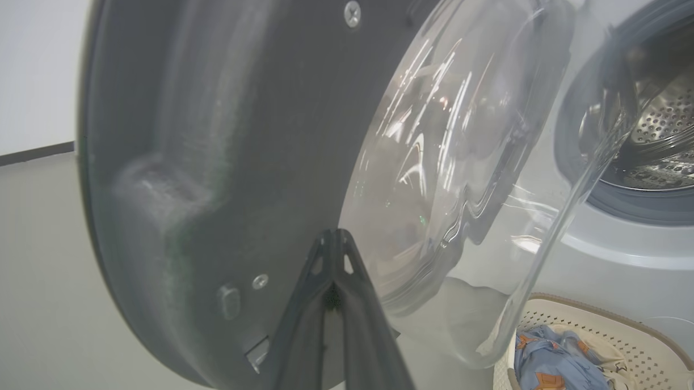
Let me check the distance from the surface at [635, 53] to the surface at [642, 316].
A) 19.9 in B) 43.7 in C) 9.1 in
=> A
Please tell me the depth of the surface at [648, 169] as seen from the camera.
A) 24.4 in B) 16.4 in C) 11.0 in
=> B
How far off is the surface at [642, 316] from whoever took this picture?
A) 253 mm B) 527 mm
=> B
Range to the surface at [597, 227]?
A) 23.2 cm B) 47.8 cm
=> B
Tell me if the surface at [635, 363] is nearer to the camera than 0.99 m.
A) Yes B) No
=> A
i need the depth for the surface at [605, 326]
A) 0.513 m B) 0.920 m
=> A
